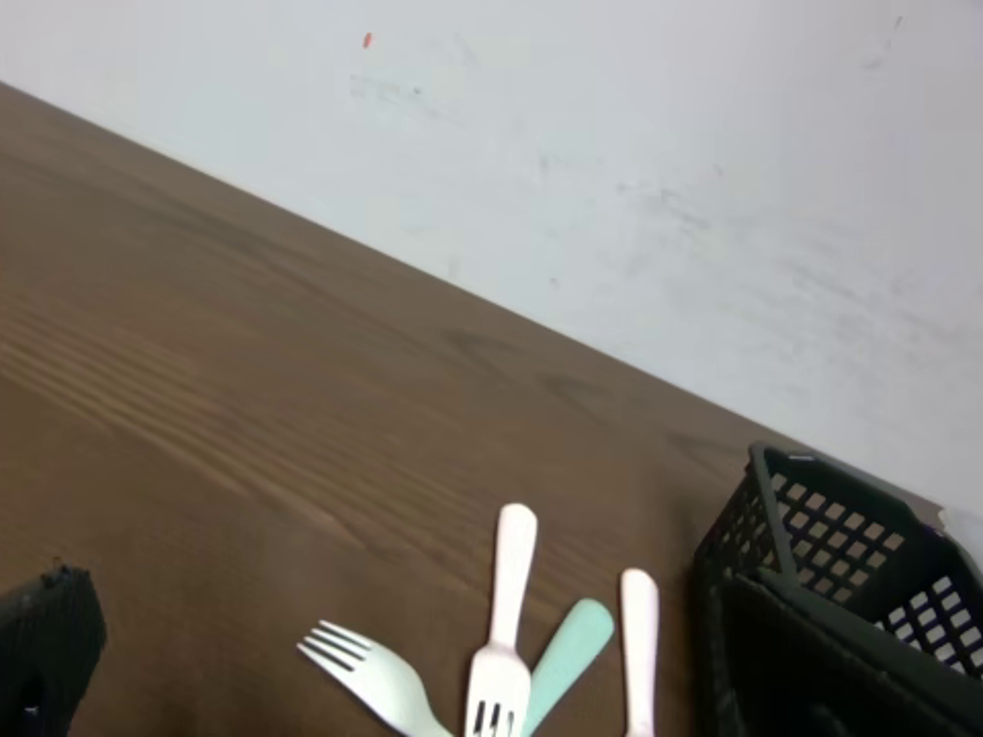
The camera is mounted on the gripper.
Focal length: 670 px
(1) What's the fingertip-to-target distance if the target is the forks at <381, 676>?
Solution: It measures 8.1 in.
